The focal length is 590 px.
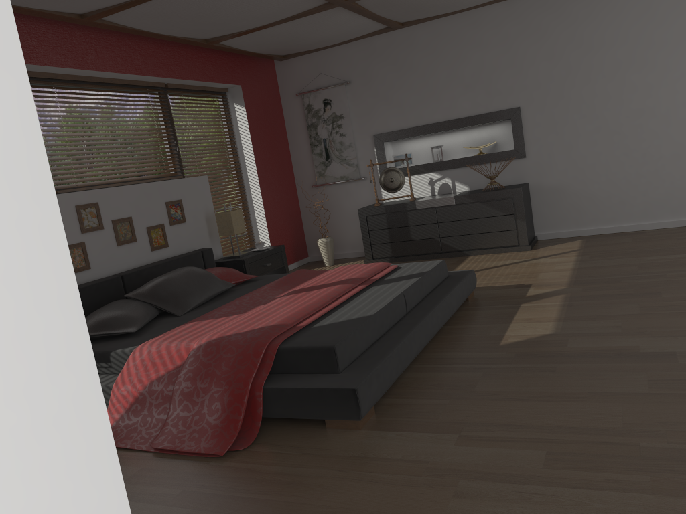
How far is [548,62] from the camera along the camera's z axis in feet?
19.0

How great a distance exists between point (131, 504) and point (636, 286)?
10.6 feet

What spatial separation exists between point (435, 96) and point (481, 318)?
3.35 metres

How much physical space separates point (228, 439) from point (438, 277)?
201 centimetres

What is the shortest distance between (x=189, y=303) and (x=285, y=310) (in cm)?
100

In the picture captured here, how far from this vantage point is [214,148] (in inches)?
241

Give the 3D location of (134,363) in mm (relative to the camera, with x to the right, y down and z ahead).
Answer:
(-1036, 529, 2960)

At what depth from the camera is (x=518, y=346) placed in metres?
3.09

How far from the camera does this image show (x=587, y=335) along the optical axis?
10.1ft

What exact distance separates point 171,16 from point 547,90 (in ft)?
11.8

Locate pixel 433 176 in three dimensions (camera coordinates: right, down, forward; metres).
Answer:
(0.98, -0.88, 6.49)

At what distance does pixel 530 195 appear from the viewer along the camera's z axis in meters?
6.11

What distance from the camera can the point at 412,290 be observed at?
351 cm

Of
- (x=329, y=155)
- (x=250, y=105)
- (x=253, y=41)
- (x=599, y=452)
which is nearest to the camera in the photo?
(x=599, y=452)

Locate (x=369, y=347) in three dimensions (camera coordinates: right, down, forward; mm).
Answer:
(129, 439, 2892)

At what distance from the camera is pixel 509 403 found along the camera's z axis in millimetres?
2430

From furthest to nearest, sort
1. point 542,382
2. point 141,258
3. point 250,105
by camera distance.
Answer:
point 250,105
point 141,258
point 542,382

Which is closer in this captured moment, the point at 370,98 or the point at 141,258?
the point at 141,258

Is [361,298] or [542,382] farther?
[361,298]

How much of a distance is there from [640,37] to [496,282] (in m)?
2.81

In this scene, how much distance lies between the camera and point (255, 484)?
2.12 m

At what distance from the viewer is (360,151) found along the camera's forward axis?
678 centimetres

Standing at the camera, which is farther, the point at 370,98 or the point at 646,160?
the point at 370,98
